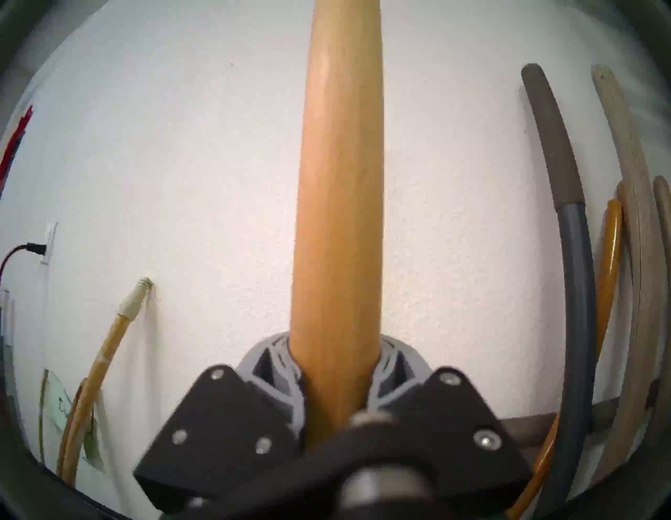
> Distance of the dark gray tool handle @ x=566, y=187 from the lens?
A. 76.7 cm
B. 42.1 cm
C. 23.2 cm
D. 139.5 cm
C
